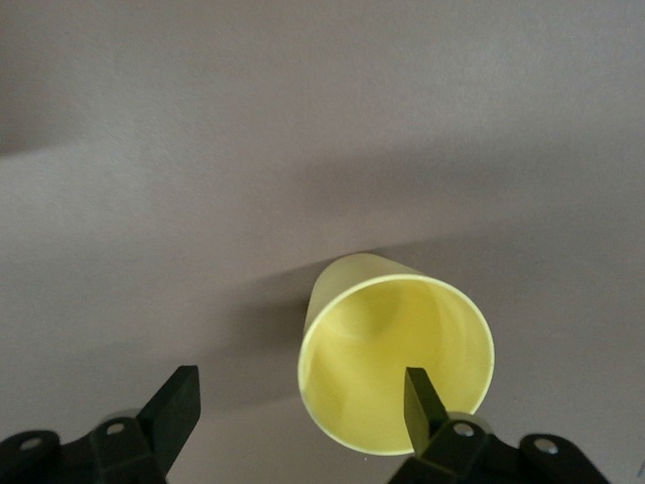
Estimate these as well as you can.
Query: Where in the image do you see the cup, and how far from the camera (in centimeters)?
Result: (361, 368), 20.7 centimeters
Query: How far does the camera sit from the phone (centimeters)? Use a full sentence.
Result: I don't see any phone in this image.
